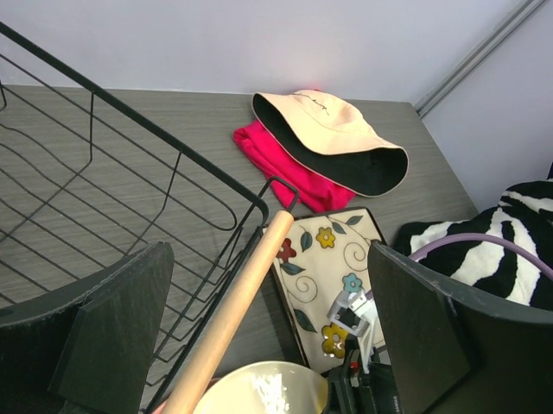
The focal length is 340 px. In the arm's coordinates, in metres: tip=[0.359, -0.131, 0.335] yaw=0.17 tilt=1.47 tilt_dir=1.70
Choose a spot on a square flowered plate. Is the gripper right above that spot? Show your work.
Square flowered plate: pixel (320, 262)
Where the gripper would land: (208, 322)
Gap right in the picture ≈ 0.182 m
Gap up in the picture ≈ 0.140 m
Picture right, in the arm's axes = (cos(yaw), sin(yaw)) = (cos(0.17), sin(0.17)) = (0.986, 0.169)
Picture up, in the arm's axes = (-sin(yaw), cos(yaw)) = (-0.169, 0.986)
Move = gap right × picture right + gap up × picture up = 0.182 × (0.986, 0.169) + 0.140 × (-0.169, 0.986) = (0.156, 0.169) m
New position = tip + move = (0.359, -0.131) + (0.156, 0.169) = (0.515, 0.038) m
Distance to move = √(0.156² + 0.169²) = 0.230 m
Lined up (within 0.02 m)? 0.230 ≥ 0.02, so no
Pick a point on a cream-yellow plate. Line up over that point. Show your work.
Cream-yellow plate: pixel (271, 387)
Where the gripper would land: (208, 322)
Gap right in the picture ≈ 0.116 m
Gap up in the picture ≈ -0.023 m
Picture right, in the arm's axes = (cos(yaw), sin(yaw)) = (cos(0.17), sin(0.17)) = (0.986, 0.169)
Picture up, in the arm's axes = (-sin(yaw), cos(yaw)) = (-0.169, 0.986)
Move = gap right × picture right + gap up × picture up = 0.116 × (0.986, 0.169) + (-0.023) × (-0.169, 0.986) = (0.118, -0.003) m
New position = tip + move = (0.359, -0.131) + (0.118, -0.003) = (0.477, -0.134) m
Distance to move = √(0.118² + (-0.003)²) = 0.118 m
Lined up before the move (within 0.02 m)? 0.118 ≥ 0.02, so no
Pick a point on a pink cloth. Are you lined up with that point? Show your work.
Pink cloth: pixel (321, 194)
Where the gripper would land: (208, 322)
Gap right in the picture ≈ 0.201 m
Gap up in the picture ≈ 0.271 m
Picture right, in the arm's axes = (cos(yaw), sin(yaw)) = (cos(0.17), sin(0.17)) = (0.986, 0.169)
Picture up, in the arm's axes = (-sin(yaw), cos(yaw)) = (-0.169, 0.986)
Move = gap right × picture right + gap up × picture up = 0.201 × (0.986, 0.169) + 0.271 × (-0.169, 0.986) = (0.152, 0.301) m
New position = tip + move = (0.359, -0.131) + (0.152, 0.301) = (0.511, 0.170) m
Distance to move = √(0.152² + 0.301²) = 0.337 m
Lined up (within 0.02 m)? 0.337 ≥ 0.02, so no
